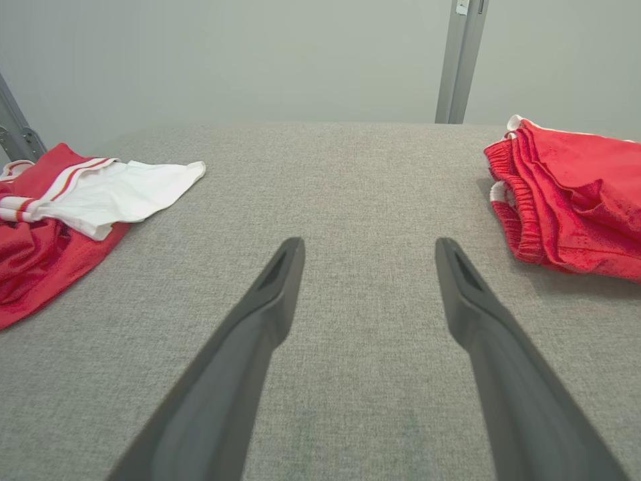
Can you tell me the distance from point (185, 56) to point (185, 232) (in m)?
0.598

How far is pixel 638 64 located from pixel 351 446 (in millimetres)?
931

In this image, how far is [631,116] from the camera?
660 millimetres

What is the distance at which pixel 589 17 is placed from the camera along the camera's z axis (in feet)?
1.821

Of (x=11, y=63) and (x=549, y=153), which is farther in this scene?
(x=11, y=63)

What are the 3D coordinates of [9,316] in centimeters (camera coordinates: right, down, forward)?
(-18.4, 4.5, 20.9)

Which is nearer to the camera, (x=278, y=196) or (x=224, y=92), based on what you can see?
(x=278, y=196)

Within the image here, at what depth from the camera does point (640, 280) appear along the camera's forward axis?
16.8 centimetres

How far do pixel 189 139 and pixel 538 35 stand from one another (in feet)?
2.256

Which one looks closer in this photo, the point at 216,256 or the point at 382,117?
the point at 216,256

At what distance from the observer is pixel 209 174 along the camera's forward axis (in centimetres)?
32.7

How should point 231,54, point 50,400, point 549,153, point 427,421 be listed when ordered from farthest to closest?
1. point 231,54
2. point 549,153
3. point 50,400
4. point 427,421

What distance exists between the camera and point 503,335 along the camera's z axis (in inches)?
2.64

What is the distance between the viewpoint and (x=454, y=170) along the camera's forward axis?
30.0 cm

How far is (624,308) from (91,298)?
0.333m

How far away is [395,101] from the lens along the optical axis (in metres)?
0.703

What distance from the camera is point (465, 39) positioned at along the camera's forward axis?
61.3 centimetres

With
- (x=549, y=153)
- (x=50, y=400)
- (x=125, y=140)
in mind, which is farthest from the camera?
(x=125, y=140)

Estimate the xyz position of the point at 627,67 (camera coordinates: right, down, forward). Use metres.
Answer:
(0.661, -0.374, 0.599)

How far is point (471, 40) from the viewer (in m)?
0.611

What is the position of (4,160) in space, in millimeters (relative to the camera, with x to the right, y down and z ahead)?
(-749, -190, 824)

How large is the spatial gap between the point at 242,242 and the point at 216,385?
188mm

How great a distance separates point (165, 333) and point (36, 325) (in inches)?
3.28
